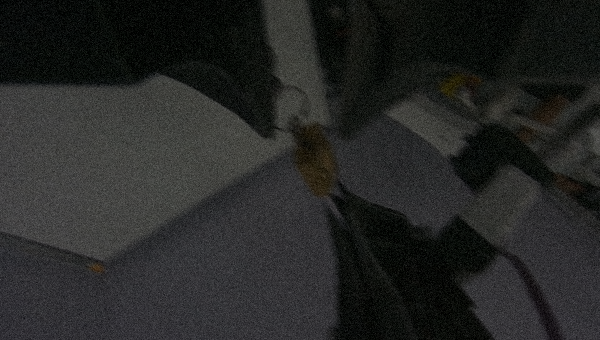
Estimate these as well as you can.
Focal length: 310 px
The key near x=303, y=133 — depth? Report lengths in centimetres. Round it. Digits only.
16
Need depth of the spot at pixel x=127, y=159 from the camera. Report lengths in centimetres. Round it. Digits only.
60
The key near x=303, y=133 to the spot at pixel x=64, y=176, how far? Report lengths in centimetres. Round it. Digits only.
59
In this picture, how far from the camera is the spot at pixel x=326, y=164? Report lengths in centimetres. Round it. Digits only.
15
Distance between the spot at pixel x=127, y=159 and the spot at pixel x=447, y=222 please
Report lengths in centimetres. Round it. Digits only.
71
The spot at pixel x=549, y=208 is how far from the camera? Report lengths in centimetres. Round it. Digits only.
68
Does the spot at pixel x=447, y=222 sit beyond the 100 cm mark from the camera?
no
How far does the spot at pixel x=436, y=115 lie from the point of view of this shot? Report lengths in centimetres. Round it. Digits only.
52
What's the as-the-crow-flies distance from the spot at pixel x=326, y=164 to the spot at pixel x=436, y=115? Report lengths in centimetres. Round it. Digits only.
44
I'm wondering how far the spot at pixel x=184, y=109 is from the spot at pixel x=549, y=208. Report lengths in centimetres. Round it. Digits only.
81
